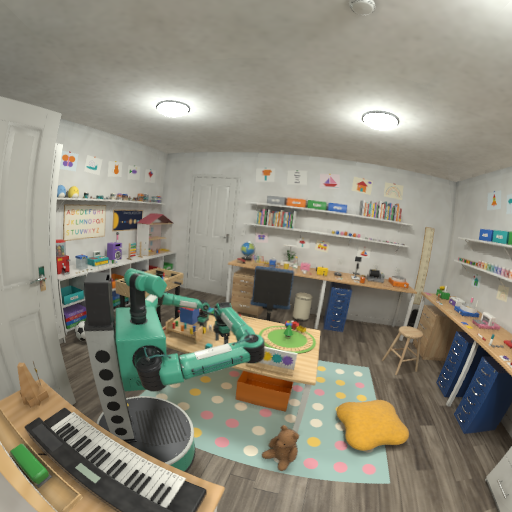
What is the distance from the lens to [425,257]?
328.5cm

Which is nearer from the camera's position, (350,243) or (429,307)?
(429,307)

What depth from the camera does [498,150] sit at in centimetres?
144.3

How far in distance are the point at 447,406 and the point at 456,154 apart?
2.572 m

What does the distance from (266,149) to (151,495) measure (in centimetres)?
385.3

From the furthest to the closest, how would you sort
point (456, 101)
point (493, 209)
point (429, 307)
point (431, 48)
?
1. point (429, 307)
2. point (493, 209)
3. point (456, 101)
4. point (431, 48)

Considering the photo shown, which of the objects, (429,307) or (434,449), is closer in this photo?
(434,449)

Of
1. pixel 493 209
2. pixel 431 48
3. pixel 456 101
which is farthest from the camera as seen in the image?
pixel 493 209

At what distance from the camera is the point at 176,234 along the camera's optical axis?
171.71 inches

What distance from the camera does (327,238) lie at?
3685mm

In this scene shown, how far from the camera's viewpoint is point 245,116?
7.435 ft

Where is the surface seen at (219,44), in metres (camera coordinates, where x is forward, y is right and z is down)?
(1.077, -0.209, -1.209)

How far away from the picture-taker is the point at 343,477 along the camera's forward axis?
1.062m

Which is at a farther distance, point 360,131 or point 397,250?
point 397,250

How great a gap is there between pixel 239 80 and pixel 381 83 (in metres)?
0.994

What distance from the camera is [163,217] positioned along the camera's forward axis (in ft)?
13.194

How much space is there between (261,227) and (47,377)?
3405 millimetres

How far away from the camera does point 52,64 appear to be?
962 mm

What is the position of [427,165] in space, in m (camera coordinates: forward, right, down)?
(2.680, 2.291, -1.209)

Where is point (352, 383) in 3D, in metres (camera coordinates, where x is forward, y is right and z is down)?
(2.100, 0.931, 1.230)

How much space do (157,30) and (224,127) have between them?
5.880 feet

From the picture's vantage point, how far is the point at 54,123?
98.2 cm

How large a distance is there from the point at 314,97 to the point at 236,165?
2.379 m
